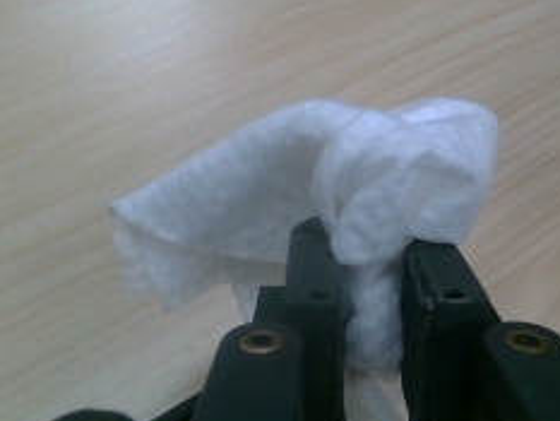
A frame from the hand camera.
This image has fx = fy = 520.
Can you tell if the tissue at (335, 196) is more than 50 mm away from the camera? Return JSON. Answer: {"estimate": true}
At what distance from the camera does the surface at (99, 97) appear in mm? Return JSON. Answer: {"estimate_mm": 217}
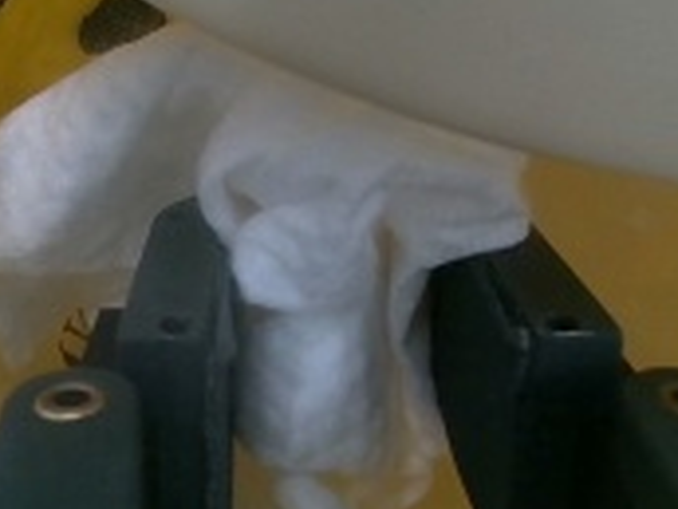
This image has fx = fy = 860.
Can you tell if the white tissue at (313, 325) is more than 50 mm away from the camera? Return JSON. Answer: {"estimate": true}
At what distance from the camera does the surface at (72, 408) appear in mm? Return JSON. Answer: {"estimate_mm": 69}
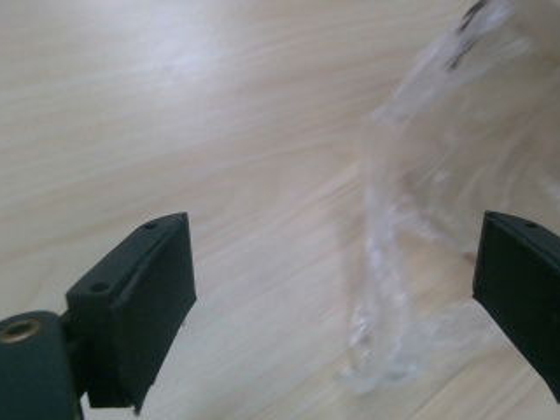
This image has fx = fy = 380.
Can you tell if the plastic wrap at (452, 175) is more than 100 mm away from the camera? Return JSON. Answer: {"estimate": true}
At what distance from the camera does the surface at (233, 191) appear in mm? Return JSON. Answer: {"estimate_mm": 232}
